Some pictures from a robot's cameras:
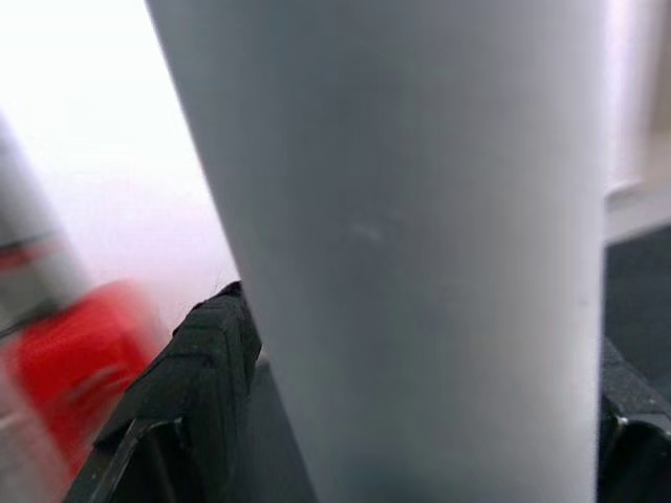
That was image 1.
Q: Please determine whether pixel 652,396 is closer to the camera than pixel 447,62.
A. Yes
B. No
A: B.
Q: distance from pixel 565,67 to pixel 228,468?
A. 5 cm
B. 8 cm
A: B.
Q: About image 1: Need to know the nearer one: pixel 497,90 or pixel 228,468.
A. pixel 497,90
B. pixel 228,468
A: A.
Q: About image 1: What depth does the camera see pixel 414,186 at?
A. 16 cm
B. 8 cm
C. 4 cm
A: C.
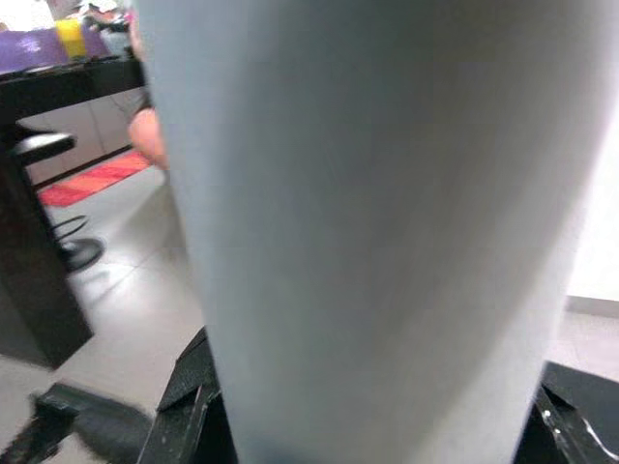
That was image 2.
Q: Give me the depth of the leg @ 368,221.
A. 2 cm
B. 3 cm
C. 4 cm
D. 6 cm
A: C.
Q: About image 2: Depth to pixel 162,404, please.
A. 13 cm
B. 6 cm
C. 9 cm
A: B.
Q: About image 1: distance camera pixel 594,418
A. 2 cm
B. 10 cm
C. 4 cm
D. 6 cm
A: D.
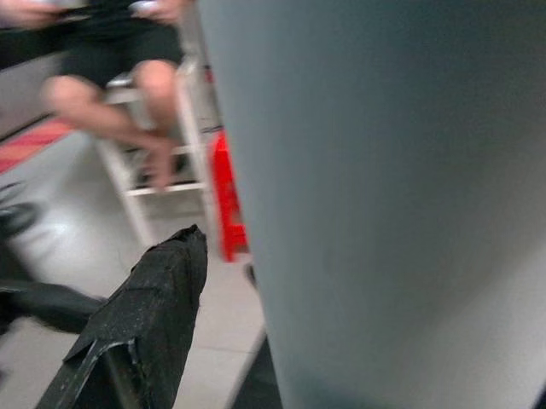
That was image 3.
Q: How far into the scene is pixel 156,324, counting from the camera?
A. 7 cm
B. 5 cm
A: A.
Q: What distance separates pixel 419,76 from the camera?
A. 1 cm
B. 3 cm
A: B.
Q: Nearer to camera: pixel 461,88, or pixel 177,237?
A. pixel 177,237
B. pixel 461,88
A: B.
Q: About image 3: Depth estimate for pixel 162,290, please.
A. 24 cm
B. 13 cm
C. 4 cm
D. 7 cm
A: D.
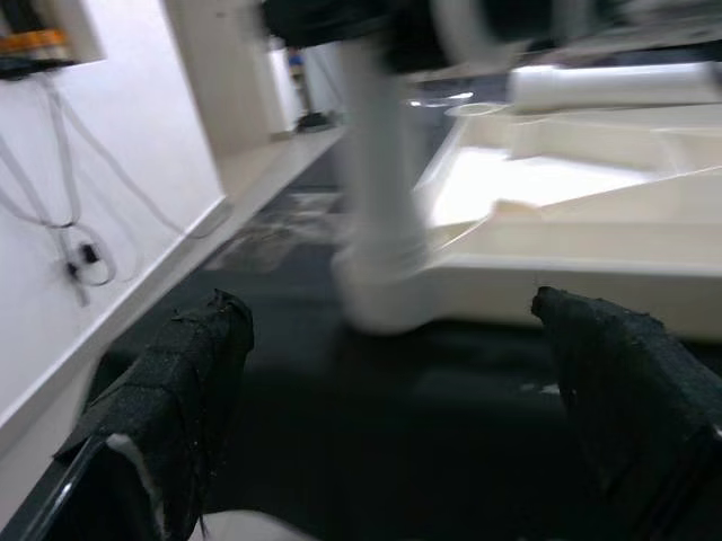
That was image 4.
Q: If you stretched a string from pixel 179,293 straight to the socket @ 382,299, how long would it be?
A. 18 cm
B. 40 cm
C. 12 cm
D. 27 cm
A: A.
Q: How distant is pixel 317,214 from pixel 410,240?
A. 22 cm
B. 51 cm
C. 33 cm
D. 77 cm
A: A.
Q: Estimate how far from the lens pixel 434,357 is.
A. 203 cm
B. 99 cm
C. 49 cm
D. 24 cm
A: D.
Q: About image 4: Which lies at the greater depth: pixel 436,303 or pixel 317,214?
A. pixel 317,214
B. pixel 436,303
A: A.
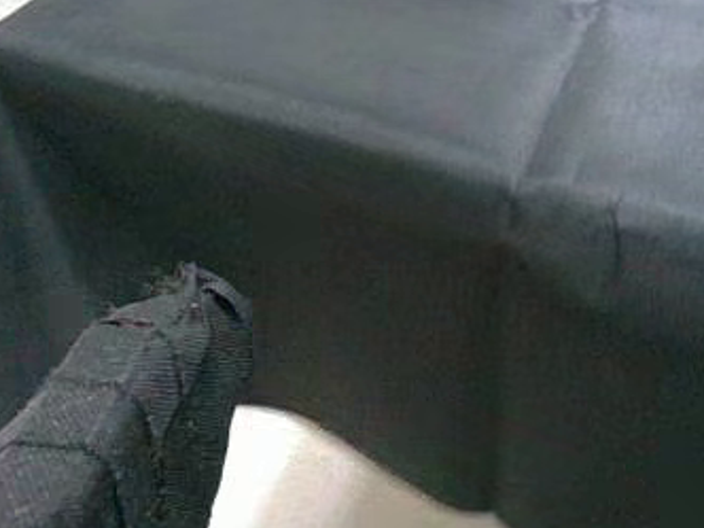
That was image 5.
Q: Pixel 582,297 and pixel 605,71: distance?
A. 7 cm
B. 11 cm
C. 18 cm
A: A.
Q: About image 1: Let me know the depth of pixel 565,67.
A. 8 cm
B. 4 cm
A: B.
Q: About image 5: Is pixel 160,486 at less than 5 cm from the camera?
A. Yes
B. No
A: B.
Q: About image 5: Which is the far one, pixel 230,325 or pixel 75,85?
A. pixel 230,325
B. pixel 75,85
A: B.
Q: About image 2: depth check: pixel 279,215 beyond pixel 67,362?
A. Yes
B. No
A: B.
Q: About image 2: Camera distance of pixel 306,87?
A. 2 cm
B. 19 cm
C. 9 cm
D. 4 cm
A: D.
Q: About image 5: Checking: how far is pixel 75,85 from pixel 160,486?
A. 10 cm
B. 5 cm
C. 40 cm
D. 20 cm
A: D.
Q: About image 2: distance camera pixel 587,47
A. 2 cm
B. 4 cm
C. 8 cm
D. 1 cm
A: B.
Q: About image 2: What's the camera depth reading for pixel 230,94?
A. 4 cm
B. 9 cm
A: A.
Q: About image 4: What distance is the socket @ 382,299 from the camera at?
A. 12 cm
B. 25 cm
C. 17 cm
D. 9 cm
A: B.
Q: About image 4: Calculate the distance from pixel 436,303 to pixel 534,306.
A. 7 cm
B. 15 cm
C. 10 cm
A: B.
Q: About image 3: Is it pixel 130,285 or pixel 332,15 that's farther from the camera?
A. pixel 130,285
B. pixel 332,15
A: A.
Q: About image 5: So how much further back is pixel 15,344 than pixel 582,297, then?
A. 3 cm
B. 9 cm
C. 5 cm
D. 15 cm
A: B.
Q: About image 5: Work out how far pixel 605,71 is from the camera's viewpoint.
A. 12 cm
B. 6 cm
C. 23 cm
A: C.
